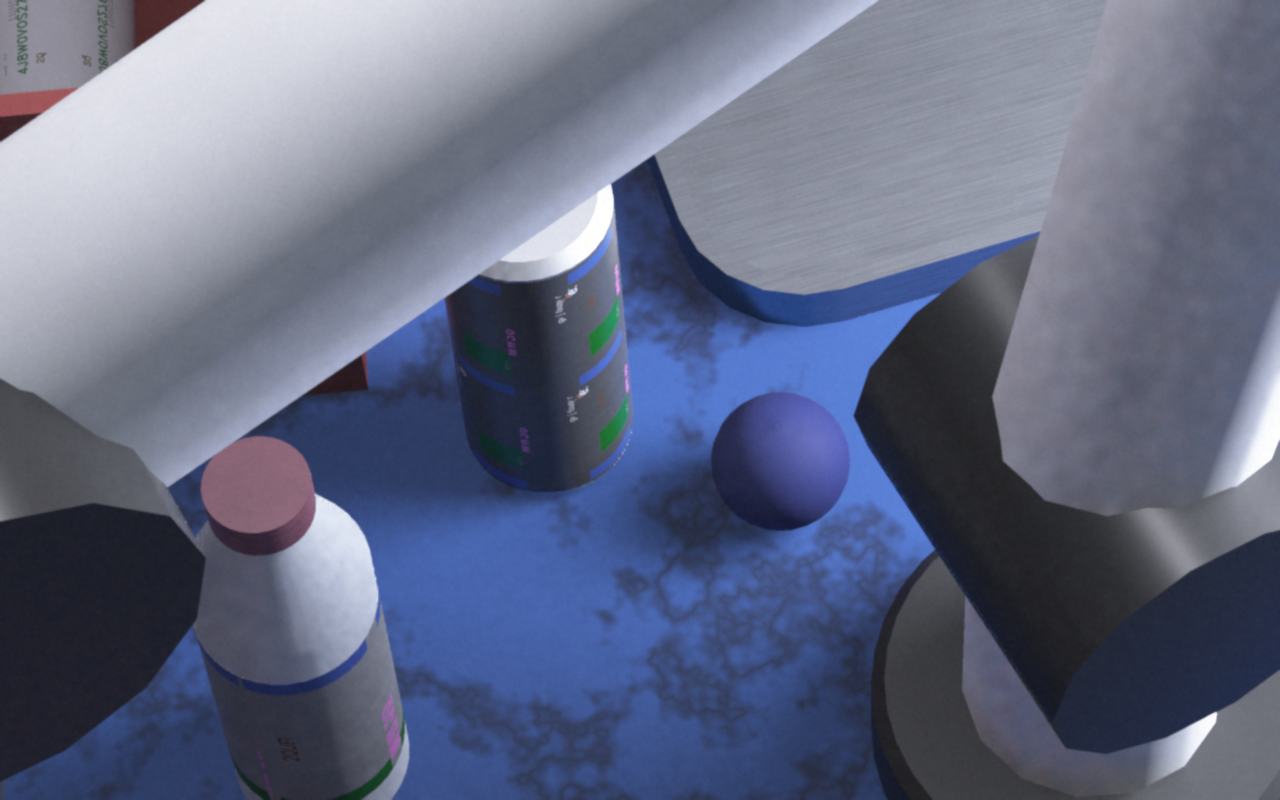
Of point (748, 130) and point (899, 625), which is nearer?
point (899, 625)

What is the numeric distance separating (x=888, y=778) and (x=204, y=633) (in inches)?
8.39

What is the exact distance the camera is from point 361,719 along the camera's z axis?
1298 millimetres

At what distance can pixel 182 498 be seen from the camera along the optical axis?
1.409m

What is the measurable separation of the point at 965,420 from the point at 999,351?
2.0 cm

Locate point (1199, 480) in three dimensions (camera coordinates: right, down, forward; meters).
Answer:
(0.144, 0.021, 1.155)

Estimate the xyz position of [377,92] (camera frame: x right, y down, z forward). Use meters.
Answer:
(-0.051, -0.059, 0.865)

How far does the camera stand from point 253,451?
48.12 inches

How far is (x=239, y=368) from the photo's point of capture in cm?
88.0

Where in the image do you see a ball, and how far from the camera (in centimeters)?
(780, 461), 136.0 centimeters

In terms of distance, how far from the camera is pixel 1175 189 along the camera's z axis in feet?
3.479

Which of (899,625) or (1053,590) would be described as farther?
(899,625)

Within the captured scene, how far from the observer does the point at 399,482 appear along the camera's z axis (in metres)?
1.408

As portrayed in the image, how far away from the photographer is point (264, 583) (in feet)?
4.040

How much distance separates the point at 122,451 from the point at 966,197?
61.0 cm

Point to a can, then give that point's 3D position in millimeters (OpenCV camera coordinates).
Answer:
(547, 356), at (-27, -13, 1328)

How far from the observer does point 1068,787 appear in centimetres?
130.2

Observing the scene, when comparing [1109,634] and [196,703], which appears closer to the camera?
[1109,634]

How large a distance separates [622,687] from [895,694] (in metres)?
0.092
